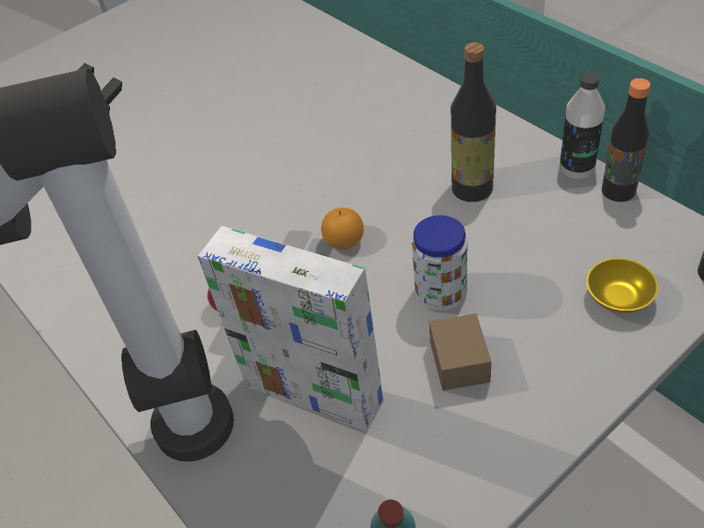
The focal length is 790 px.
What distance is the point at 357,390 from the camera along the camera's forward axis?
1.070m

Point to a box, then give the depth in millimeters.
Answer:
(297,325), 1015 millimeters

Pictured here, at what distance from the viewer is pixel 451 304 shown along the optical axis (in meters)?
1.271

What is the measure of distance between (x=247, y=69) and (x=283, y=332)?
0.933 meters

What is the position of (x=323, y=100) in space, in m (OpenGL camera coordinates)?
(-0.061, 0.349, -1.691)

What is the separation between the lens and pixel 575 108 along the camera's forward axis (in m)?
1.355

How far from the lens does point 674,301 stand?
125.0 cm

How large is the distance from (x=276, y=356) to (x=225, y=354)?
19.4cm

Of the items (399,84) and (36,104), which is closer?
(36,104)

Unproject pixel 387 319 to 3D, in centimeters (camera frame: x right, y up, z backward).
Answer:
(5.8, -8.9, -128.6)

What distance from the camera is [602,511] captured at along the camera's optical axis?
169.9 cm

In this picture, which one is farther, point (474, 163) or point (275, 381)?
point (474, 163)

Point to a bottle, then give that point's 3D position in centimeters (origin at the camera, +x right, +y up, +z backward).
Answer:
[473, 131], at (20.2, 22.1, -132.1)

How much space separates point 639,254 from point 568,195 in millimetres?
177

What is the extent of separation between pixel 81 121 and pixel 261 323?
39.8 centimetres

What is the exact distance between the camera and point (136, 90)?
5.872 ft

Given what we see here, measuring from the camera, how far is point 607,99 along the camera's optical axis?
1484mm

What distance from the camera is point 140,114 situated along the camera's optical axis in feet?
5.663

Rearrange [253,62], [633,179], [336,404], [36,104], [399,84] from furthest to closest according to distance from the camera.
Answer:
1. [253,62]
2. [399,84]
3. [633,179]
4. [336,404]
5. [36,104]
